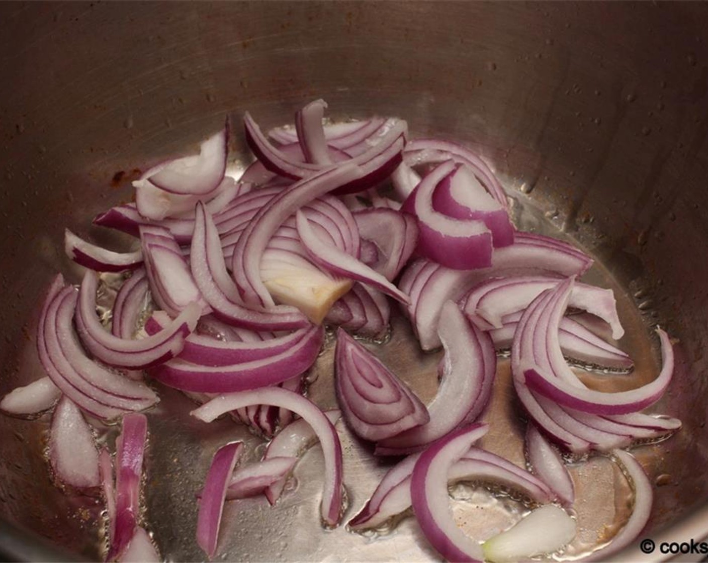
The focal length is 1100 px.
What is the depth value of the curved onion slice at [459, 470]? About 31.1 cm
At what distance from the camera does the point at [204, 7] appear? About 37.9 cm
Let me know the depth of the white onion piece at [454, 384]. About 32.3 cm
Determine whether the point at [69, 354] is located at a distance greater than 20 cm from the camera. Reply YES or NO. YES
What depth does the camera see the point at [530, 273] at? About 35.8 cm
